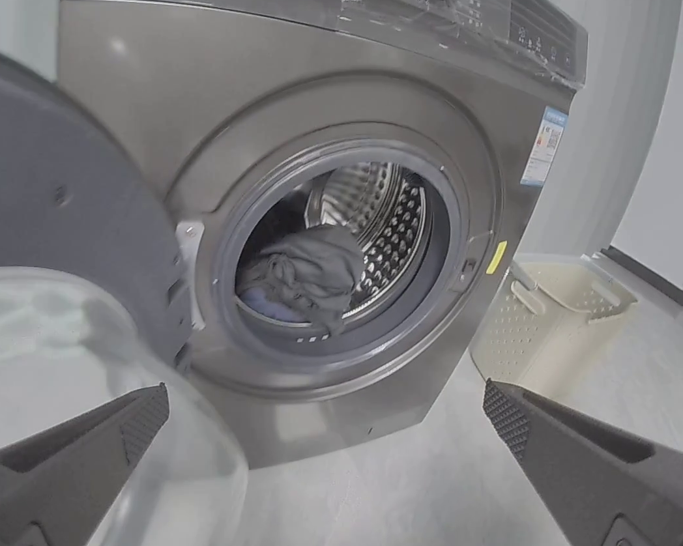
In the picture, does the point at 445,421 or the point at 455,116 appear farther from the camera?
the point at 445,421

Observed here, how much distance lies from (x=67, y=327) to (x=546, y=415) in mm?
192

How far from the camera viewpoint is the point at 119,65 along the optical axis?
18.8 cm

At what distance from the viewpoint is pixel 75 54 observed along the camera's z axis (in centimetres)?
16.9

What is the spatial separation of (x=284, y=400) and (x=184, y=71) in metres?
0.45

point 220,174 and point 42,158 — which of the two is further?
point 220,174

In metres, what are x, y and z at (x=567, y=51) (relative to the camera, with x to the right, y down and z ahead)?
(0.302, -0.273, 0.336)

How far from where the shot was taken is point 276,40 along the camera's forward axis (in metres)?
0.22

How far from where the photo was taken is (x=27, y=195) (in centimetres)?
10.0

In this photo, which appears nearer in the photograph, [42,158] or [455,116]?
[42,158]

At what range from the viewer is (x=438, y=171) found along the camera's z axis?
36.8 centimetres

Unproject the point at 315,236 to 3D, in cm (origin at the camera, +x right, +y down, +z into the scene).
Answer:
(-4.2, -5.8, 53.8)

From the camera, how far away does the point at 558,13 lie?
0.31 metres

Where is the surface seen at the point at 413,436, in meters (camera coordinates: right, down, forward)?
(0.170, 0.386, 0.770)

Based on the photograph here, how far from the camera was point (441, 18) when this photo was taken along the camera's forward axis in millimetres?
251

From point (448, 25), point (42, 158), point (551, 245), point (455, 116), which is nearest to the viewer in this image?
point (42, 158)

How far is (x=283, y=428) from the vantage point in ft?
1.81

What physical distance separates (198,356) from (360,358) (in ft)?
0.79

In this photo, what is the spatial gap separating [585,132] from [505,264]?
1371 millimetres

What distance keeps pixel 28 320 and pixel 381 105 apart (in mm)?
315

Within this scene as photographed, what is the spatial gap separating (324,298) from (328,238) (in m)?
0.10

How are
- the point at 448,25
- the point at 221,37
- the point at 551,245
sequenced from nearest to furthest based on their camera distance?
the point at 221,37 < the point at 448,25 < the point at 551,245

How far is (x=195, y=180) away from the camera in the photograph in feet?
0.89
